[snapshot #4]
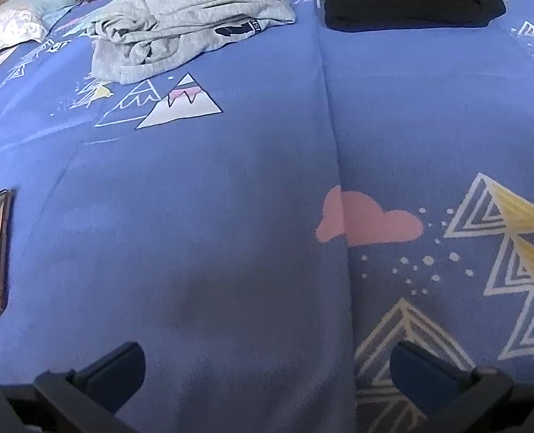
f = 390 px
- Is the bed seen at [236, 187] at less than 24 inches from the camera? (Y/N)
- Y.
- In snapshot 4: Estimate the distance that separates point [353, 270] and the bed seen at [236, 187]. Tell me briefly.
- About 4.2 inches.
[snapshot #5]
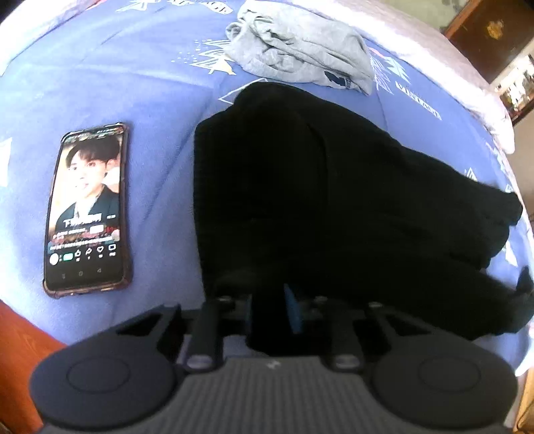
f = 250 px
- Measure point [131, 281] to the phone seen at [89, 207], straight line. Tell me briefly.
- Looks like 2.8 inches.
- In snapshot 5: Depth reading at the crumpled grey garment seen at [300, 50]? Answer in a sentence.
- I'd say 11.6 inches.
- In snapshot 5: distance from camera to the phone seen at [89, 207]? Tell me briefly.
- Close to 6.2 inches.
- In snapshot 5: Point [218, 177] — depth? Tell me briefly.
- Close to 7.3 inches.
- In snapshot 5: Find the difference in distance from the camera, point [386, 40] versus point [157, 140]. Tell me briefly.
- By about 14.0 inches.
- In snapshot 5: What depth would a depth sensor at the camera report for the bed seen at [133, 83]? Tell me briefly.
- 9.2 inches.
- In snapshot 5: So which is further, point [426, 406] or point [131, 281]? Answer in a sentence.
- I think point [131, 281].
